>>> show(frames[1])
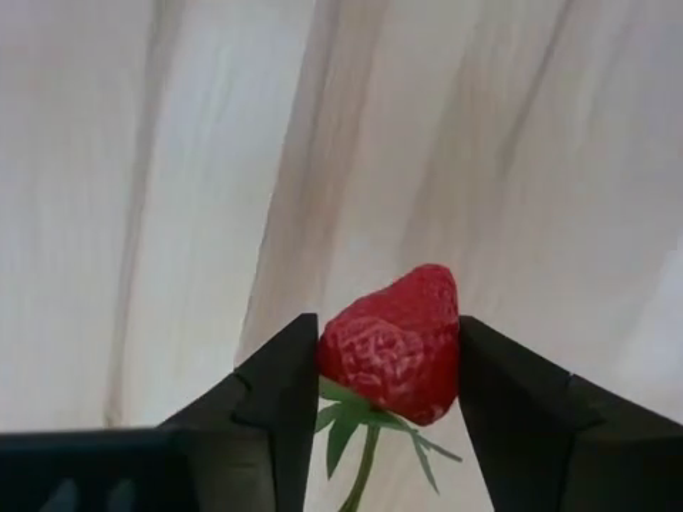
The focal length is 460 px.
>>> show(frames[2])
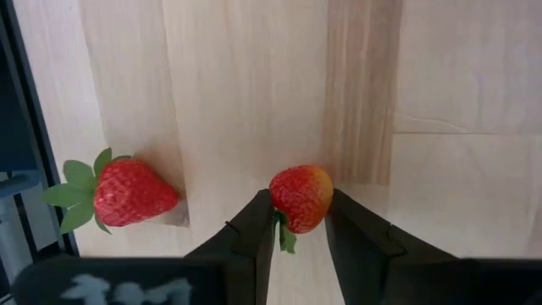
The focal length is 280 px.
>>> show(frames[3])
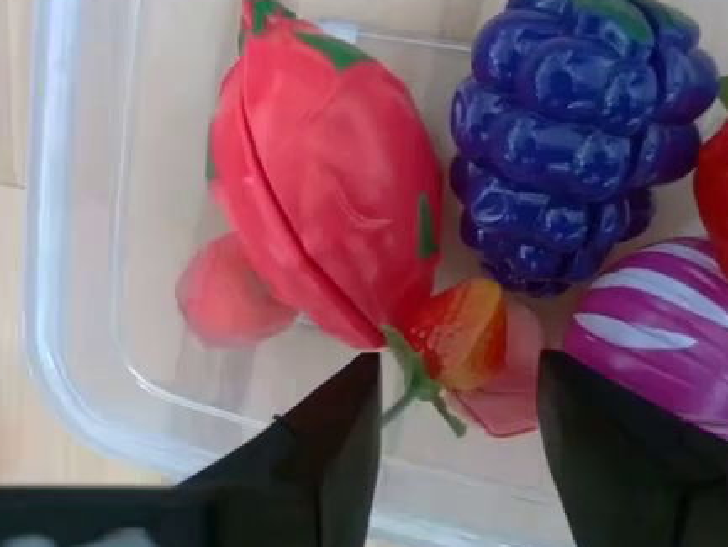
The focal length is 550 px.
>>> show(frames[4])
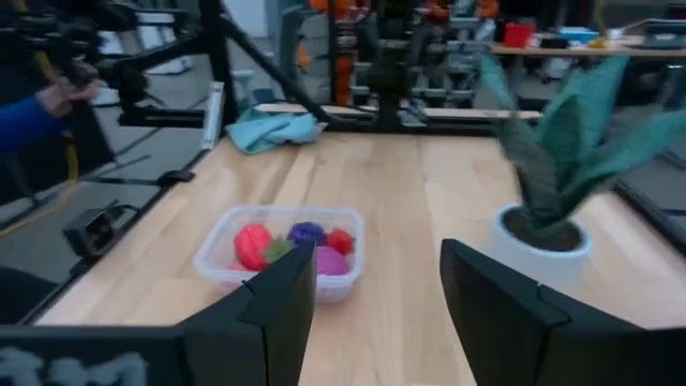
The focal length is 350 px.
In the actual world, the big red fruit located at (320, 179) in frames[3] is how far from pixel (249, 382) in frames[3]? About 84 mm.
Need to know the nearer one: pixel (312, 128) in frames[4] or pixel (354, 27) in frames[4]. Pixel (354, 27) in frames[4].
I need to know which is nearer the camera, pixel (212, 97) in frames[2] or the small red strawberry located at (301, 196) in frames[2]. The small red strawberry located at (301, 196) in frames[2].
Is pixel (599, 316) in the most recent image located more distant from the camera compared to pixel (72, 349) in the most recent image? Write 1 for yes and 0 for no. 1
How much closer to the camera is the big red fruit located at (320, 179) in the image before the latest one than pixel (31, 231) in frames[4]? 1806 mm.
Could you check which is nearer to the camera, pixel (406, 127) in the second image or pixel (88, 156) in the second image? Pixel (406, 127) in the second image.
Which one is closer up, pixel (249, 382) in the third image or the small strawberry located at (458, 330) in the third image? The small strawberry located at (458, 330) in the third image.
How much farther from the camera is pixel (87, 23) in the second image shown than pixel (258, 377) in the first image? 56 mm.
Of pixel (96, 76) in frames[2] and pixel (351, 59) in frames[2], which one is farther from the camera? Pixel (96, 76) in frames[2].
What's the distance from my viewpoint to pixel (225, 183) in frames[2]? About 127 mm.
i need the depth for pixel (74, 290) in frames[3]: About 176 mm.
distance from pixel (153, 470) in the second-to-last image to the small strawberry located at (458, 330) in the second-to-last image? About 124 mm.
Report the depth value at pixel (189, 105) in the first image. About 148 mm.
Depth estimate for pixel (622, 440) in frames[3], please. About 67 mm.
